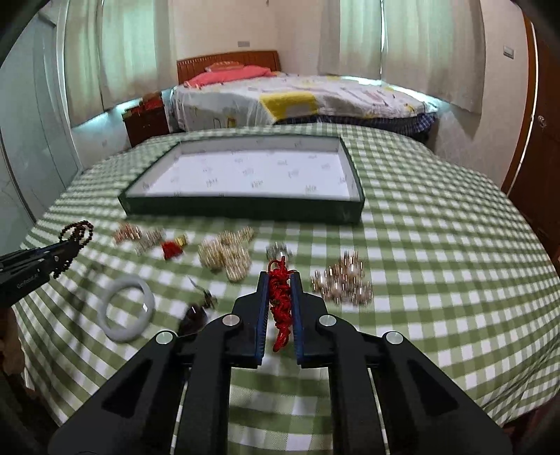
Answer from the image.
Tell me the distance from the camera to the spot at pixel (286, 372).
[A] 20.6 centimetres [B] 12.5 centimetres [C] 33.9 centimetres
B

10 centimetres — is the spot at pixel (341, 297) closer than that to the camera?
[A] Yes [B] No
B

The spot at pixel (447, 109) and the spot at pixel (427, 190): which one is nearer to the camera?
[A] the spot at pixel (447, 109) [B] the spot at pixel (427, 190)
B

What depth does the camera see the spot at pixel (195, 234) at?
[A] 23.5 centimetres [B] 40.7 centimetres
A

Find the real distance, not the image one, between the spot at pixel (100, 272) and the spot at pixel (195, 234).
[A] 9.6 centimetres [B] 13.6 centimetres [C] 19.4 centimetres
B

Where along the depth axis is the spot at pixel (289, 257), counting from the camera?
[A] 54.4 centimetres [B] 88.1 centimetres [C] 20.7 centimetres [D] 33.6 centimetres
C

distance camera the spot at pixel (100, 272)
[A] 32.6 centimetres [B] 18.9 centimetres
B

